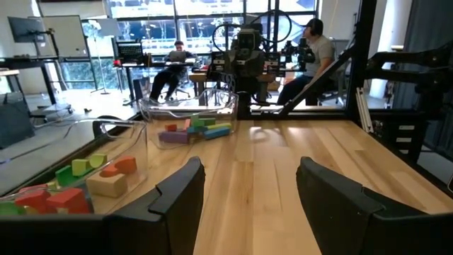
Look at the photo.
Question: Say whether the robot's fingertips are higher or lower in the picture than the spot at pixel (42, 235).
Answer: higher

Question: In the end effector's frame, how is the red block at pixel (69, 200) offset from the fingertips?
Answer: left: 22.0 cm; down: 13.5 cm; forward: 15.2 cm

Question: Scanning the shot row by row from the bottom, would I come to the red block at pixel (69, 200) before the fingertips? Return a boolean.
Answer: true

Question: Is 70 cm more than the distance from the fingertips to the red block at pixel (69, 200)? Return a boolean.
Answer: true

